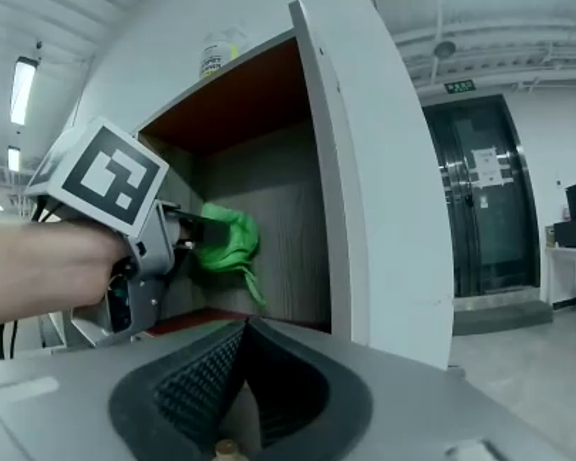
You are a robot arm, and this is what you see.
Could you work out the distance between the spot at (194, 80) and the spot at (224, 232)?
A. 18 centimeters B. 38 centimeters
B

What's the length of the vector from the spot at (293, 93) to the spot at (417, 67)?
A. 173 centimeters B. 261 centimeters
B

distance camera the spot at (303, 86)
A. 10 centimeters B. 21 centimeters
B

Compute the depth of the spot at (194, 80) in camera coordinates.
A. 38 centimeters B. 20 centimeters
A

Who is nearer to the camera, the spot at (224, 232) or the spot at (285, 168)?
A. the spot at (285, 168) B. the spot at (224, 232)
B

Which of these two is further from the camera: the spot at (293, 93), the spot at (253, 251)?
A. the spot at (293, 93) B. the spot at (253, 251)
B

